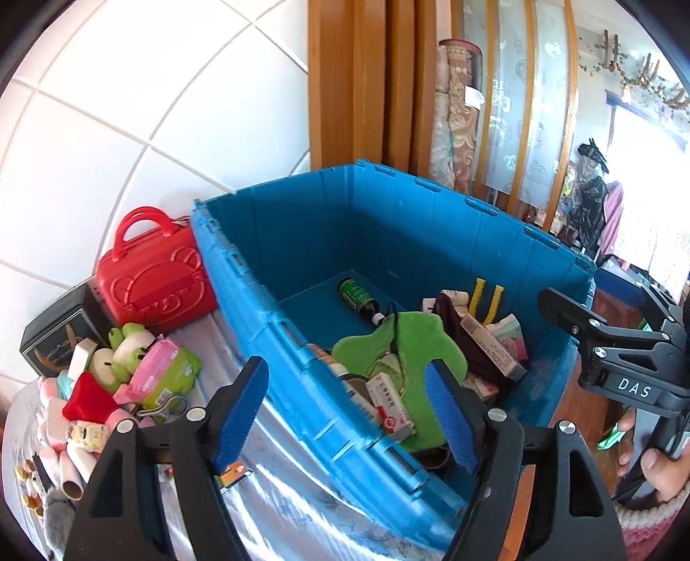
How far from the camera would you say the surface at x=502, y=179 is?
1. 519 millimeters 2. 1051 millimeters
2
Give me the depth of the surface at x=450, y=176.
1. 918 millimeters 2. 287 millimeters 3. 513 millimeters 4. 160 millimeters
1
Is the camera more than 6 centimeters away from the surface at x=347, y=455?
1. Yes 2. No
1
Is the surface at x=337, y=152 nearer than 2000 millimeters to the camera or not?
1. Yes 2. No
1
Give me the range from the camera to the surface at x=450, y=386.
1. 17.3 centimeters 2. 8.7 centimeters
2
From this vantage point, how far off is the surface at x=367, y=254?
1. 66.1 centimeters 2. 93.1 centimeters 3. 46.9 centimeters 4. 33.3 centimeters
1
